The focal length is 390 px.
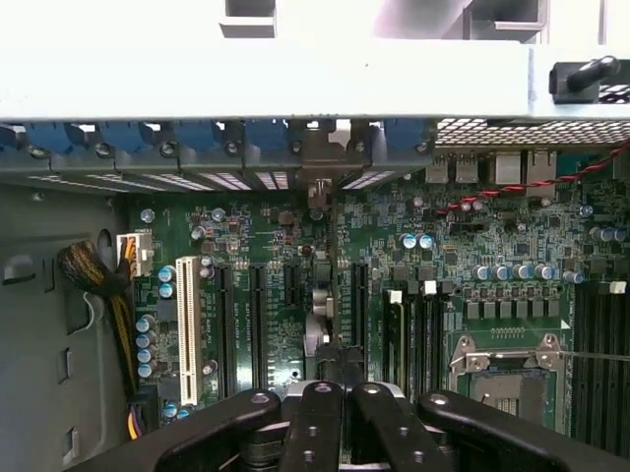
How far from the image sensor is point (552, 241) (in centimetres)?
24.3

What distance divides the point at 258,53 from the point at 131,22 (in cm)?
20.9

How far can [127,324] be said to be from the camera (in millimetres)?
220

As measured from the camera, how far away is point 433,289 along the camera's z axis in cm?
22.2

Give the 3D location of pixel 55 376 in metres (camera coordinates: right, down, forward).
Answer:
(-0.113, 0.059, 0.168)

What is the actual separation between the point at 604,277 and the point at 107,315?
30.1cm

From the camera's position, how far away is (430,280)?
22.2 centimetres

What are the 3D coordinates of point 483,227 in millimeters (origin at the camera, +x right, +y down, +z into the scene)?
(100, -8, 228)

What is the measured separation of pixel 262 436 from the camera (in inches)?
3.66

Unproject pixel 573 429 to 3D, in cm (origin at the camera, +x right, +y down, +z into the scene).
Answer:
(16.9, 12.3, 25.0)

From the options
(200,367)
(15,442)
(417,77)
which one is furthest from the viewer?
(200,367)

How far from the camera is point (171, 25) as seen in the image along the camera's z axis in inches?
9.40

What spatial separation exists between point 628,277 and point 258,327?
235 mm

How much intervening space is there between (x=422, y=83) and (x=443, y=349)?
196 millimetres

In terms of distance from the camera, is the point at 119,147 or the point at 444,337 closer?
the point at 119,147

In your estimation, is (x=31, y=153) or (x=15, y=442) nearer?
(x=31, y=153)

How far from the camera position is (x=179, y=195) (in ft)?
0.754

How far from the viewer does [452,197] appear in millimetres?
237

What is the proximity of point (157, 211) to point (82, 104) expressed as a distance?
0.155 m

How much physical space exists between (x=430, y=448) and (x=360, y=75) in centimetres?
7.9

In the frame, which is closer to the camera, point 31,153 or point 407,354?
point 31,153

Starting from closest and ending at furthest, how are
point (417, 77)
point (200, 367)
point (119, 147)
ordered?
point (417, 77)
point (119, 147)
point (200, 367)

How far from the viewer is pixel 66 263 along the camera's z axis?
0.161m
